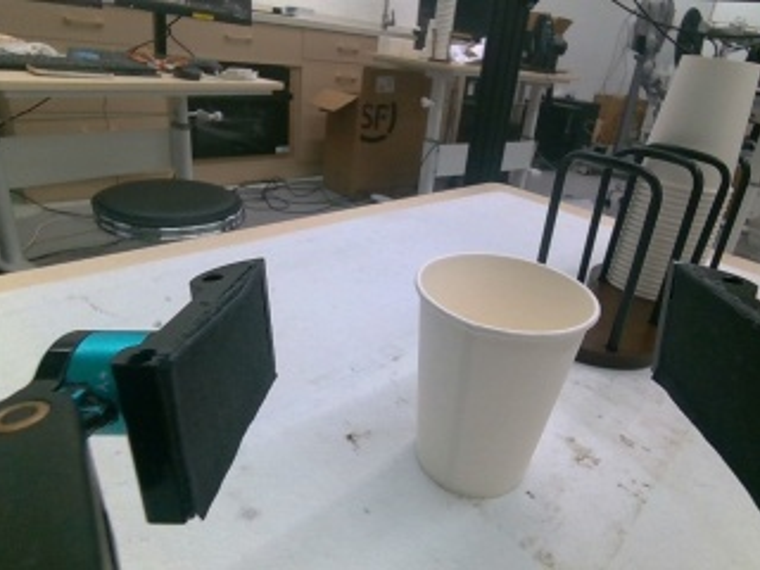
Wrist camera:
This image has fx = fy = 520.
will need to grip the cup, how wide is it
(in millimeters)
Answer:
59
Distance of the cup from the lens? (in millimeters)
Answer:
189
Need the cup's length. (in millimeters)
Answer:
104
